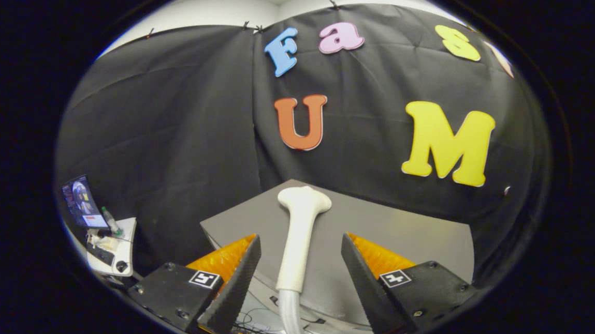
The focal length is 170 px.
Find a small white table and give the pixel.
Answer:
(123, 246)

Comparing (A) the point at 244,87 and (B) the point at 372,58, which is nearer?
(B) the point at 372,58

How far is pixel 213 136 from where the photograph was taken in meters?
0.783

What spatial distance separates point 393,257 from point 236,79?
3.384 ft

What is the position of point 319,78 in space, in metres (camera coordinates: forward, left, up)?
(0.612, -0.090, 0.433)

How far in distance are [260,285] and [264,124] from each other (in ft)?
2.661

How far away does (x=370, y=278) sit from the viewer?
0.067 metres

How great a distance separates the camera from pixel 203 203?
80.3cm

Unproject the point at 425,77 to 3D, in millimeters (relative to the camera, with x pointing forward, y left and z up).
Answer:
(356, -437, 364)

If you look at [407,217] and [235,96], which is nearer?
[407,217]

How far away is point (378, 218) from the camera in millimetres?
258

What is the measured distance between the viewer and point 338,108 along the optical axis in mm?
614

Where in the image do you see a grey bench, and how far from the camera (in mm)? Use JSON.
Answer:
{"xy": [408, 231], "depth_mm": 211}

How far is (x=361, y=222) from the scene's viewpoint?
0.252 metres

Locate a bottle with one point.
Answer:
(108,220)

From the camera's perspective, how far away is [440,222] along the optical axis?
0.214m

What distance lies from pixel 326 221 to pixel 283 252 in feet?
0.328

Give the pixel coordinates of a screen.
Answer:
(83, 202)

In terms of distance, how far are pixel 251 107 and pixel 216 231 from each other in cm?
83.2

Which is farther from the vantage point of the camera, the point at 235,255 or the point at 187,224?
the point at 187,224

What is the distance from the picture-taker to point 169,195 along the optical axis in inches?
26.05
